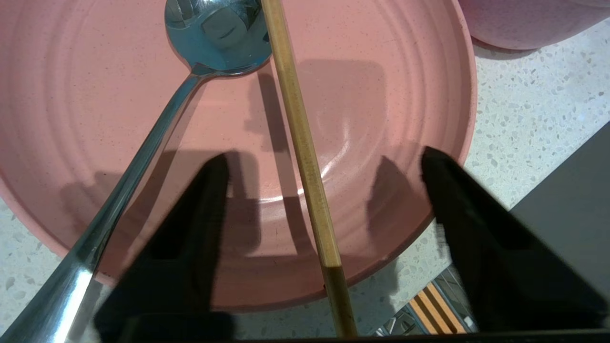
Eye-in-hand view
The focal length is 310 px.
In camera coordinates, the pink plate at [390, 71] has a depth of 16 cm.
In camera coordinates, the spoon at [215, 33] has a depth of 15 cm.
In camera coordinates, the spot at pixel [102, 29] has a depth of 16 cm.
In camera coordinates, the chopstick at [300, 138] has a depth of 12 cm.
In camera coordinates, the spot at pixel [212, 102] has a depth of 16 cm.
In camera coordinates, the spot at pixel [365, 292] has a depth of 15 cm.
